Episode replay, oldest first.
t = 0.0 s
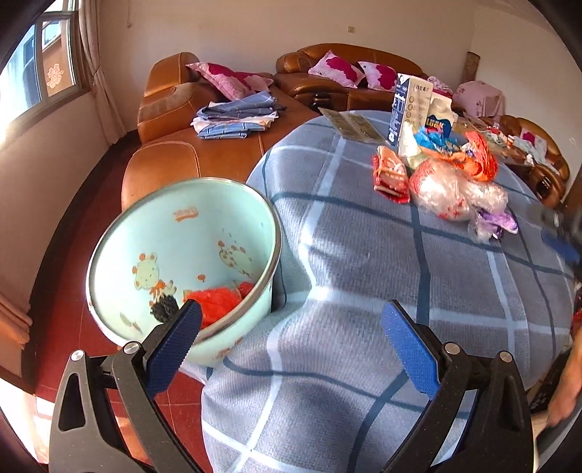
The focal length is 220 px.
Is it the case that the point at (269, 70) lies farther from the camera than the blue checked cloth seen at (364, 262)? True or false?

True.

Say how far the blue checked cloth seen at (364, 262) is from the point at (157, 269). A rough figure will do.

About 296 millimetres.

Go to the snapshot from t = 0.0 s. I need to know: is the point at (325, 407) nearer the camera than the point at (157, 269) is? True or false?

True.

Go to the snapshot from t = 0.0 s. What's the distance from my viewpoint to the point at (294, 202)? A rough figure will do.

About 214 millimetres.

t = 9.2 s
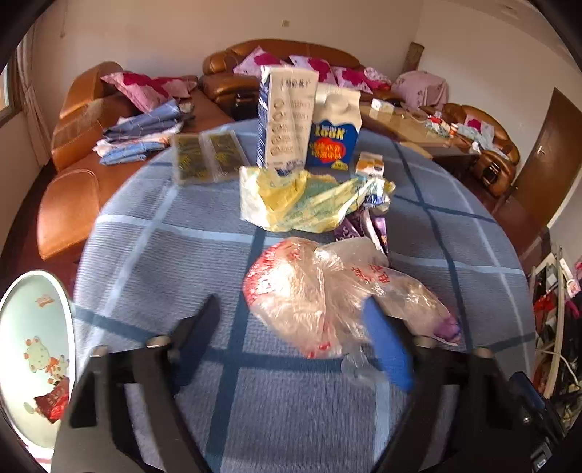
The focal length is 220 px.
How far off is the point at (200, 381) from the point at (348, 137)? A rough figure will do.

About 297 millimetres.

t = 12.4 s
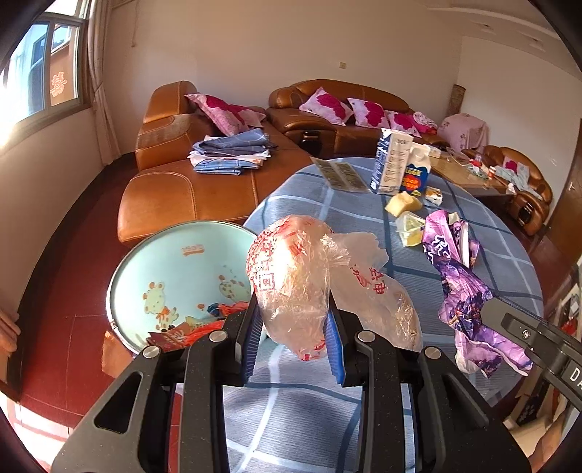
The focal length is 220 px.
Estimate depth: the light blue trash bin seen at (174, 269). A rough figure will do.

About 332 millimetres.

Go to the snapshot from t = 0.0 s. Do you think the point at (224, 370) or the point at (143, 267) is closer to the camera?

The point at (224, 370).

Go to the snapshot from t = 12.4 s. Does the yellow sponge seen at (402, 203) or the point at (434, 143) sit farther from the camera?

The point at (434, 143).

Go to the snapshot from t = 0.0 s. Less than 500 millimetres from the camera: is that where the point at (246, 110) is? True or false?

False.

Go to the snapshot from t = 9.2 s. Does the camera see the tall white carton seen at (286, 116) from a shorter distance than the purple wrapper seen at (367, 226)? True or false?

False.

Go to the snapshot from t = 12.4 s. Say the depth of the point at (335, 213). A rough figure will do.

About 341 millimetres.

